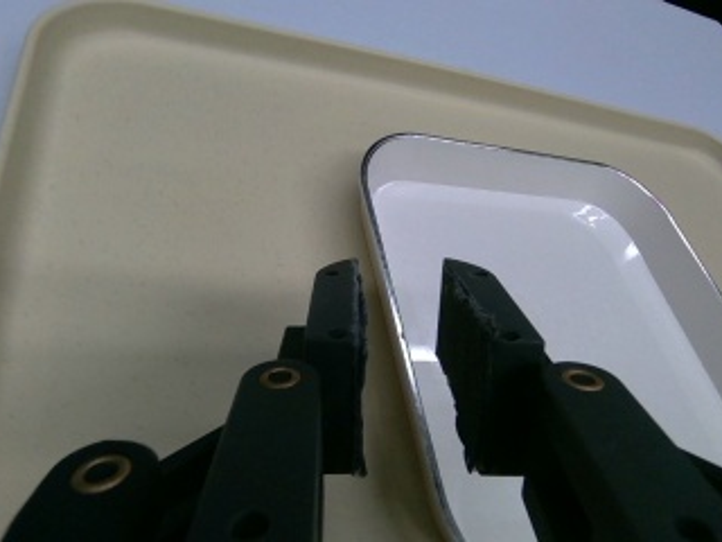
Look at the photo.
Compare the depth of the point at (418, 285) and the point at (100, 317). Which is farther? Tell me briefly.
My answer is the point at (418, 285).

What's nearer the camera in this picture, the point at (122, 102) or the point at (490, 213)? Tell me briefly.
Pretty sure it's the point at (122, 102).

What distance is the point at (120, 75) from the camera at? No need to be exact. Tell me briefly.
Around 176 millimeters.

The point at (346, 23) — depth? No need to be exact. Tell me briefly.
The point at (346, 23) sits about 254 millimeters away.

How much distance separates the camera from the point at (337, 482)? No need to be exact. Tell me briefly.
Around 128 millimeters.

